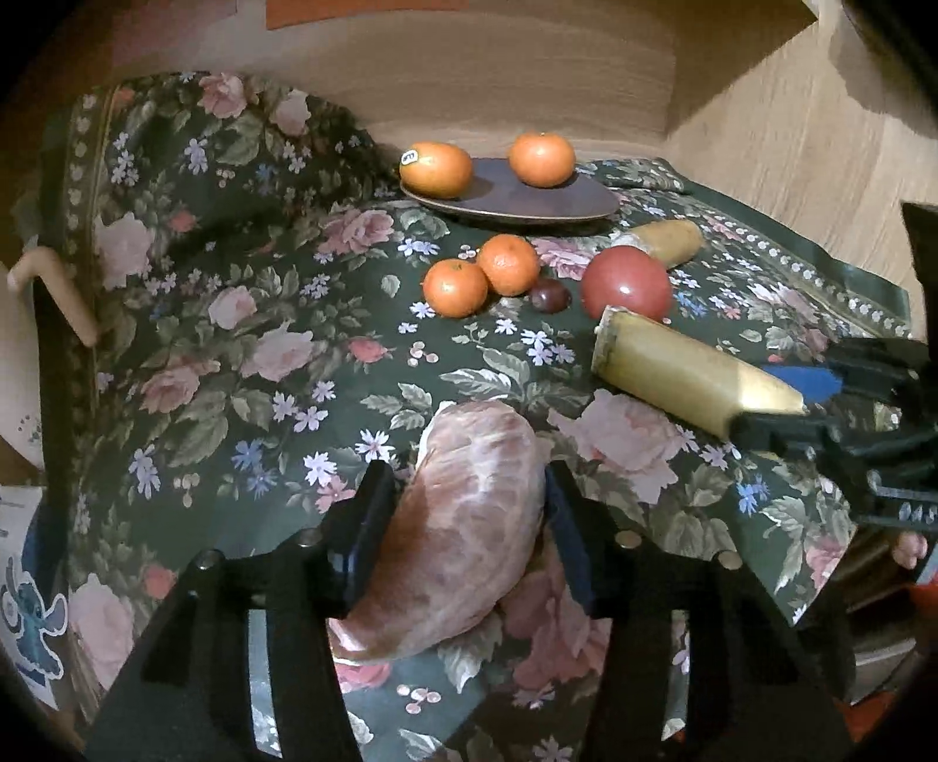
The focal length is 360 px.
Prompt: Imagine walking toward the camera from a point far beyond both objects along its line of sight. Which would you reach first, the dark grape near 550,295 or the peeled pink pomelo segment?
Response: the dark grape

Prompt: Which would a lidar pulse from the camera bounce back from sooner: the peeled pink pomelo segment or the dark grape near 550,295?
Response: the peeled pink pomelo segment

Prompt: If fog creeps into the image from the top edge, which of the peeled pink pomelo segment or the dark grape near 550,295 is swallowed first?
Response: the dark grape

